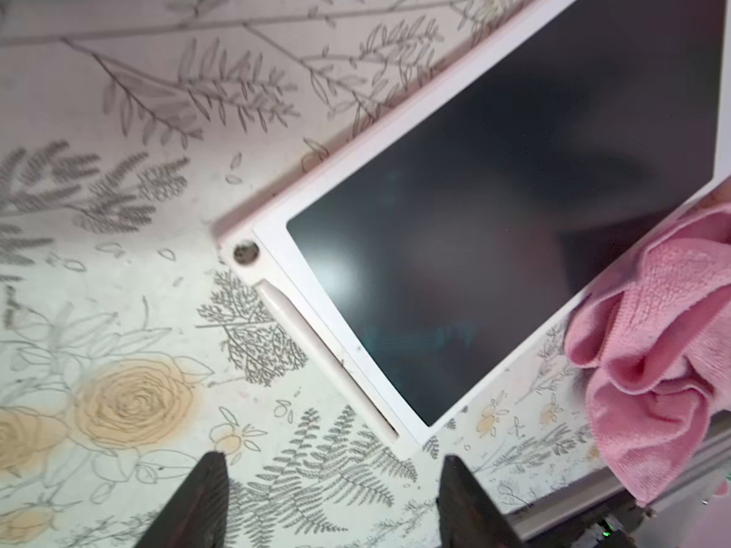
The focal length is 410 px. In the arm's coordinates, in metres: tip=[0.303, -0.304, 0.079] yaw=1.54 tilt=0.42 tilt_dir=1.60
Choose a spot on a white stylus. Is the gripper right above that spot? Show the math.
White stylus: at (277, 301)
Where the gripper would land: (271, 313)
Error right in the image ≈ 0.002 m
Error up in the image ≈ 0.004 m
Image right, in the arm's axes = (cos(yaw), sin(yaw)) = (cos(1.54), sin(1.54)) = (0.031, 1.000)
Image up, in the arm's axes = (-sin(yaw), cos(yaw)) = (-1.000, 0.031)
Move = error right × image right + error up × image up = 0.002 × (0.031, 1.000) + 0.004 × (-1.000, 0.031) = (-0.004, 0.002) m
Goal = tip + move = (0.303, -0.304) + (-0.004, 0.002) = (0.299, -0.302) m
Distance to move = √((-0.004)² + 0.002²) = 0.004 m
Lined up (within 0.02 m)? 0.004 < 0.02, so yes
